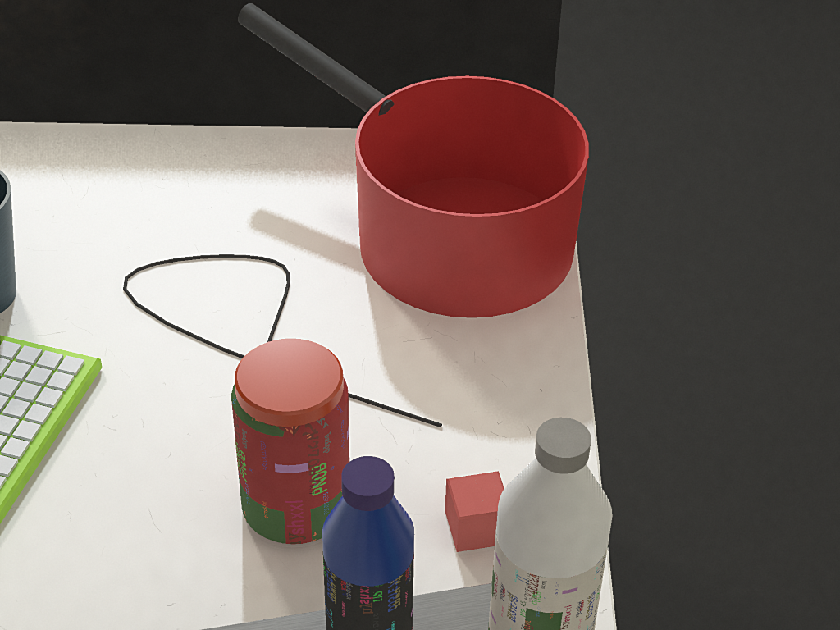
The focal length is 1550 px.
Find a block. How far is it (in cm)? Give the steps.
Position in the image: (473, 509)
Endpoints: (470, 475), (481, 547)
Span in pixels = sqrt((481 - 470)**2 + (547 - 475)**2) = 73 px
Physical span ~ 5.4 cm
Distance = focal length * physical span / span in pixels = 1550 * 5.4 / 73 = 114.7 cm
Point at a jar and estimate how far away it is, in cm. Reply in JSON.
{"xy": [290, 437], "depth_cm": 106.0}
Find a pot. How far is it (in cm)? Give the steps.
Position in the image: (457, 171)
Endpoints: (366, 268), (422, 81)
Span in pixels = sqrt((422 - 366)**2 + (268 - 81)**2) = 195 px
Physical span ~ 17.8 cm
Distance = focal length * physical span / span in pixels = 1550 * 17.8 / 195 = 141.5 cm
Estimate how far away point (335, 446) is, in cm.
109.1
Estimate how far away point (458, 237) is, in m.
1.267
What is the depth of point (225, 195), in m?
1.447
